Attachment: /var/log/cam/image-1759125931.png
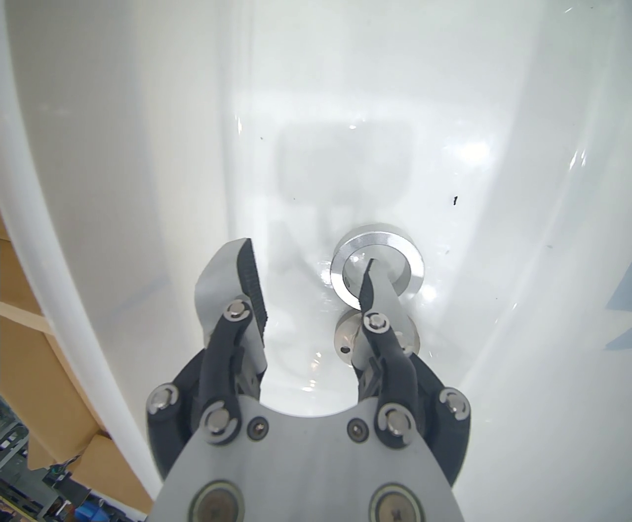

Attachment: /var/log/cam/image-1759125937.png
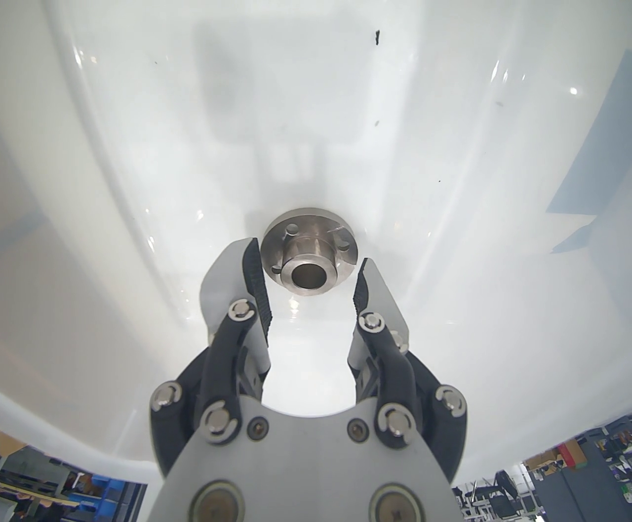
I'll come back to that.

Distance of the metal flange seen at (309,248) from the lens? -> 0.119 m.
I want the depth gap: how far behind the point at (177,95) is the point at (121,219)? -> 0.036 m.
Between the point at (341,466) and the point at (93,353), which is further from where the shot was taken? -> The point at (93,353).
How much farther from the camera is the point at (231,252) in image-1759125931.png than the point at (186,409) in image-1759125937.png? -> 0.041 m.
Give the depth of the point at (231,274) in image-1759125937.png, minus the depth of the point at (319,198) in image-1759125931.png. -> -0.031 m.
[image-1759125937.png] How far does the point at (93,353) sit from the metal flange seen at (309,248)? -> 0.162 m.
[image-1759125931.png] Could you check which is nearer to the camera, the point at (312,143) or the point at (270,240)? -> The point at (312,143).
